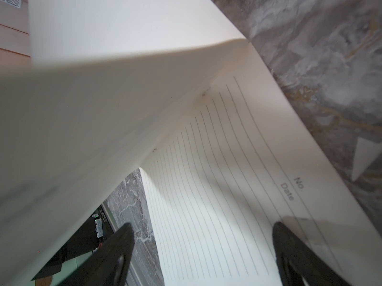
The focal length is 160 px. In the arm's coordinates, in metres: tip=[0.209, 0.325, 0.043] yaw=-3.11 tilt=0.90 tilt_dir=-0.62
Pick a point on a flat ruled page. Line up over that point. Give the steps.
Flat ruled page: at (220, 185)
Where the gripper would land: (237, 215)
Error right in the image ≈ -0.015 m
Error up in the image ≈ 0.018 m
Image right, in the arm's axes = (cos(yaw), sin(yaw)) = (cos(-3.11), sin(-3.11)) = (-1.000, -0.032)
Image up, in the arm's axes = (-sin(yaw), cos(yaw)) = (0.032, -1.000)
Move = error right × image right + error up × image up = -0.015 × (-1.000, -0.032) + 0.018 × (0.032, -1.000) = (0.016, -0.018) m
Target = tip + move = (0.209, 0.325) + (0.016, -0.018) = (0.225, 0.307) m
Distance to move = √(0.016² + (-0.018)²) = 0.024 m
Lined up already (within 0.02 m)? 0.024 ≥ 0.02, so no
